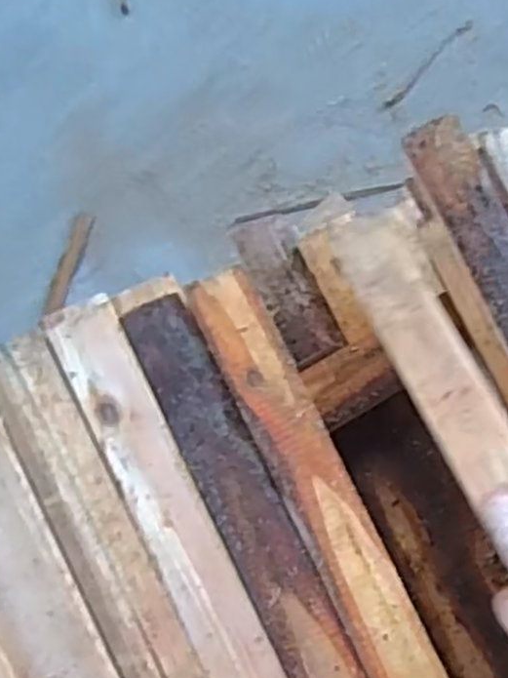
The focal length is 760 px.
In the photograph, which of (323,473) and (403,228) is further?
(403,228)

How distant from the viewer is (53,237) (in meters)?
1.586

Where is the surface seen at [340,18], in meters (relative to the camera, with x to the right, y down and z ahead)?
(0.190, -0.651, 1.688)

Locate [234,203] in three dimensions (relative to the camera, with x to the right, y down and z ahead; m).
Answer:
(-0.030, -0.257, 1.586)

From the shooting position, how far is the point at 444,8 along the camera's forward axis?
170.0 cm

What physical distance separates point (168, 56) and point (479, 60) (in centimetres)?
64.1

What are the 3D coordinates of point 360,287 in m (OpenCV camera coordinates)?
(0.069, -0.031, 0.490)

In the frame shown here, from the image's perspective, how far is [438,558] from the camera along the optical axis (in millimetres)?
484

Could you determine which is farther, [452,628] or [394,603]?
[452,628]

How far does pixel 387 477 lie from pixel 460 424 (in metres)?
0.077

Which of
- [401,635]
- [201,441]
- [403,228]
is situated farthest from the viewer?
[403,228]

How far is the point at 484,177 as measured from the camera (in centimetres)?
49.8

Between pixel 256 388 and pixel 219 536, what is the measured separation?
0.090 m

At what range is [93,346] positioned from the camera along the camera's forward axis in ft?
1.583

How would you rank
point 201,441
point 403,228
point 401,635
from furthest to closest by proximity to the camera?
point 403,228 → point 201,441 → point 401,635

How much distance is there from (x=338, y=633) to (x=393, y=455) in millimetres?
134

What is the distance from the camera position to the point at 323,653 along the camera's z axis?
416mm

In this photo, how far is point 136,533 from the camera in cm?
44.7

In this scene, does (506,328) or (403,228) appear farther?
(403,228)

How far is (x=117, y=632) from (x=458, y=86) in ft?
4.909

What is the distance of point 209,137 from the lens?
1622mm

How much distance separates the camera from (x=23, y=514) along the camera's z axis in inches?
17.67

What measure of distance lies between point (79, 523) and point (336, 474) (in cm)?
15.1
